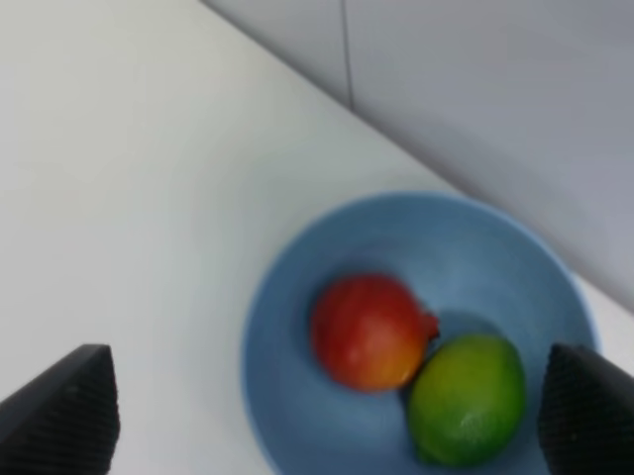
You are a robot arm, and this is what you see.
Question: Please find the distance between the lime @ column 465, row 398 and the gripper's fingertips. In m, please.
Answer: 0.258

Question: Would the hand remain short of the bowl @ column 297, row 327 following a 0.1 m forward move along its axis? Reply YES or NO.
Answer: YES

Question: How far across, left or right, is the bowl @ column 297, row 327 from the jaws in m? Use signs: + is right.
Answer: -0.009

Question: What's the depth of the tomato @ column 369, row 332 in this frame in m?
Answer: 0.374

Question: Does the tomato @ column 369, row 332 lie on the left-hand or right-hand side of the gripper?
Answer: right

